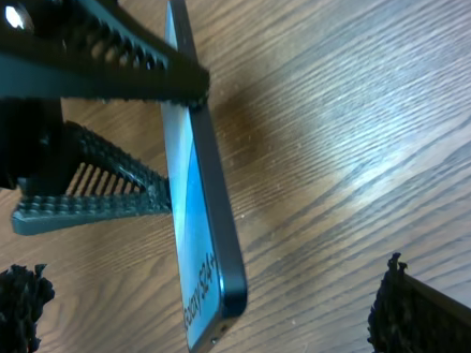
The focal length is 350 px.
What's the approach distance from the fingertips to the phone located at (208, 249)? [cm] 1.4 centimeters.
